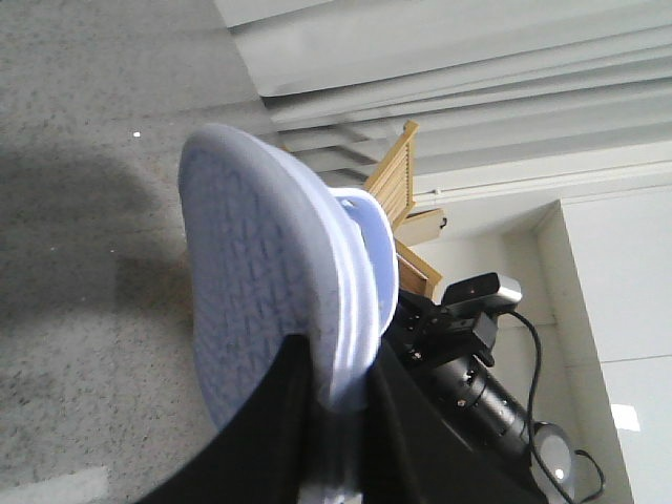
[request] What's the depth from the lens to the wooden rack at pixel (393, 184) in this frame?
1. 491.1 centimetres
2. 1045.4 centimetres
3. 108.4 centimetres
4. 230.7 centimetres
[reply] 3. 108.4 centimetres
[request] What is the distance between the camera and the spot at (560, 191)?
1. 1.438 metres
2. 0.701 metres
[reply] 1. 1.438 metres
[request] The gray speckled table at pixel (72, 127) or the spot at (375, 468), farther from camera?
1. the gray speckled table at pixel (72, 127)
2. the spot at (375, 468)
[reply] 1. the gray speckled table at pixel (72, 127)
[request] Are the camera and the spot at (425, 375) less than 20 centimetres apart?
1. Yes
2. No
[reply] 2. No
